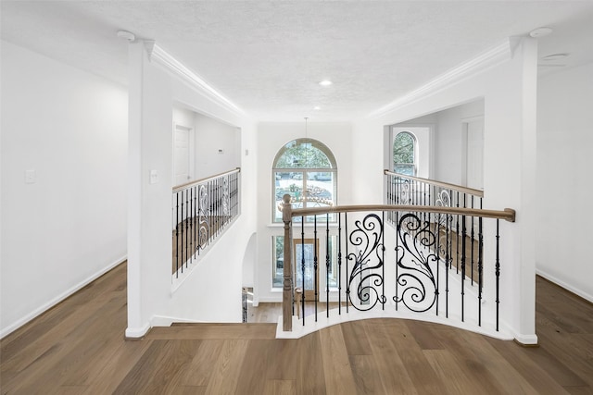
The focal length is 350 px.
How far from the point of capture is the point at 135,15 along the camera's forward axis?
2.23 m

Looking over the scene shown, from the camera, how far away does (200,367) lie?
7.28 feet

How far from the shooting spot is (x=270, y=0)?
2041 mm

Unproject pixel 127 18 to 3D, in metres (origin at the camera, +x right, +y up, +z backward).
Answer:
(-1.11, 1.18, -2.29)

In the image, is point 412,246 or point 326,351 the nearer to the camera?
point 326,351

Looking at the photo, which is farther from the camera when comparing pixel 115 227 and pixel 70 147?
pixel 115 227

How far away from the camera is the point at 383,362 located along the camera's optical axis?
2279 millimetres

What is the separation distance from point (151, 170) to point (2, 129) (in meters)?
1.21

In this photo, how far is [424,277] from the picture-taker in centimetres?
486

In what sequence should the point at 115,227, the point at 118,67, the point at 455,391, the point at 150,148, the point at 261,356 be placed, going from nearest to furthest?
the point at 455,391 < the point at 261,356 < the point at 150,148 < the point at 118,67 < the point at 115,227

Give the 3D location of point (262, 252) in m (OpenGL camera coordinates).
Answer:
(-0.87, -1.40, -8.91)

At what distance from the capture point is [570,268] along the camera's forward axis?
3824 millimetres

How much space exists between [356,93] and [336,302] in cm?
601

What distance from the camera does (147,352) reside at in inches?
95.9

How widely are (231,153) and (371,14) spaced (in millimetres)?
5995

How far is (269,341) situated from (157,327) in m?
1.02

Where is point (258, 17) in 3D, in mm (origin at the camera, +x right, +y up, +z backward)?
(-251, 1180, -2271)

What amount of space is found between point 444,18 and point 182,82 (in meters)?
2.47

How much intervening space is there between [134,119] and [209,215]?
2593 millimetres

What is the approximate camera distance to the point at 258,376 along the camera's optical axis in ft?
6.93

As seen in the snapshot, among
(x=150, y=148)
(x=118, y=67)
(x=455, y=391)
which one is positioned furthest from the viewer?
(x=118, y=67)

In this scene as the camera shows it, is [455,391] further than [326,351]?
No

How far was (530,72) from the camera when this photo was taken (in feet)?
8.39
